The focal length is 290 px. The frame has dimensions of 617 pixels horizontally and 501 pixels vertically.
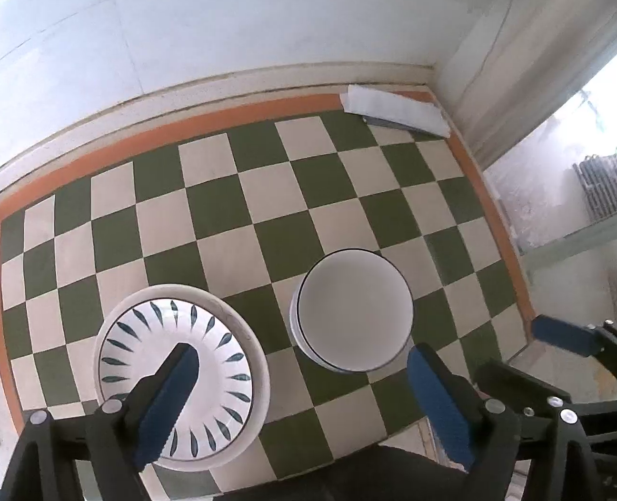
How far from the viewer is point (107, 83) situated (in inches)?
11.65

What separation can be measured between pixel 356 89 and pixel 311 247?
0.297 meters

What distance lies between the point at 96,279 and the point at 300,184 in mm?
307

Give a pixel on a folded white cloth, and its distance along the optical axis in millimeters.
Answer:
(395, 110), 451 millimeters

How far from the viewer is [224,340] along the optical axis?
0.284m

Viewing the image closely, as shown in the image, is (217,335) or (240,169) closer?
(217,335)

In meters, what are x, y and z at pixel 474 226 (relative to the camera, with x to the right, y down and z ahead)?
(0.276, -0.042, 0.428)

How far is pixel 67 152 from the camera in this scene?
1.149 feet

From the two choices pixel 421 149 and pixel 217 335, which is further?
pixel 421 149

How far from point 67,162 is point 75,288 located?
0.222 metres

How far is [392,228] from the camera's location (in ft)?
1.304

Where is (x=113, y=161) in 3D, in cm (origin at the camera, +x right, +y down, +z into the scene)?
(-29.7, -14.1, 36.0)

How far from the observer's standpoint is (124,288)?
0.313m

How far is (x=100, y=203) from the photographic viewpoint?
338 millimetres

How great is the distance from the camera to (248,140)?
1.322ft

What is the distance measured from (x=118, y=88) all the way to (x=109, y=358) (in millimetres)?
372

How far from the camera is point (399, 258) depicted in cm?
38.6

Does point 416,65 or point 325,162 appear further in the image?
point 416,65
